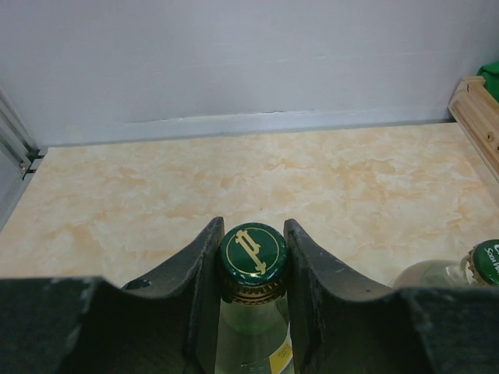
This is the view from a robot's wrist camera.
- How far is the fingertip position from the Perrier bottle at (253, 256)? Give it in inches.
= 1.7
